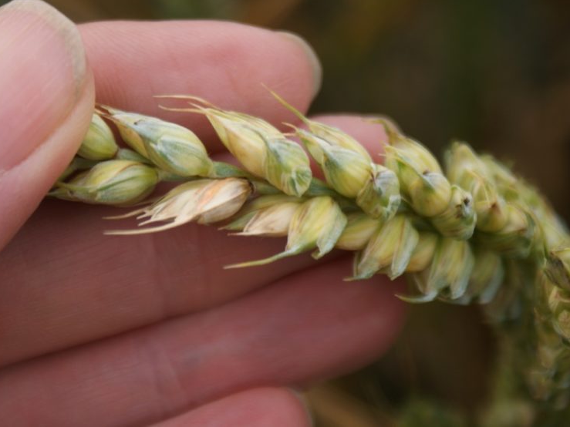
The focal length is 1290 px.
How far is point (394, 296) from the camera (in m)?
0.152
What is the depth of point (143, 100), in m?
0.144
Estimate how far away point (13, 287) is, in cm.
14.3
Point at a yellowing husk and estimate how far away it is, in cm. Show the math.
Location: (196, 204)
Edges: (107, 233), (251, 186)
Apparent size = √((251 - 107)² + (233 - 186)²) = 151 px
True size ≈ 1.4 cm
Depth = focal length × true size / apparent size = 1290 × 1.4 / 151 = 12.0 cm
